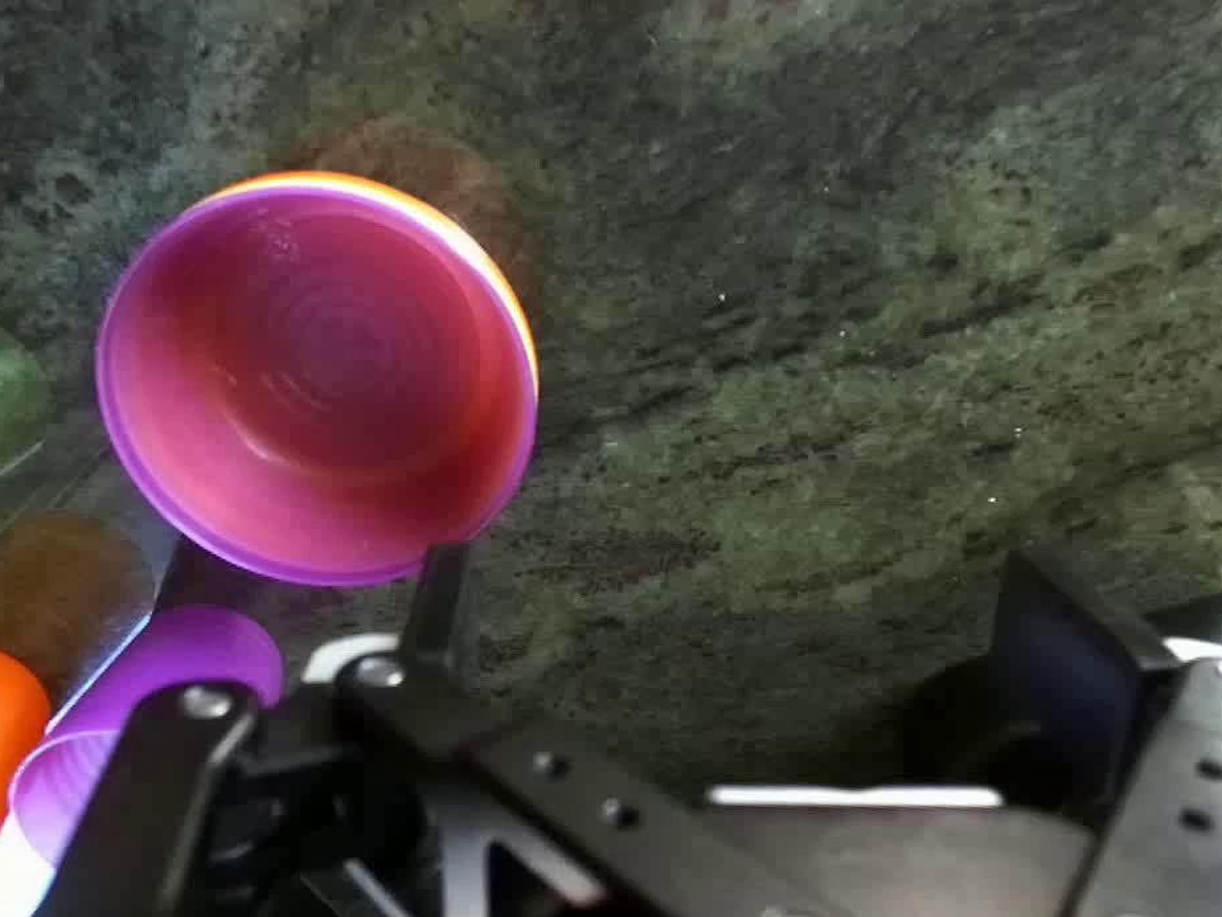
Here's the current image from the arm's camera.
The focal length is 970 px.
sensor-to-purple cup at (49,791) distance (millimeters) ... 319
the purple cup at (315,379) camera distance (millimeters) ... 314
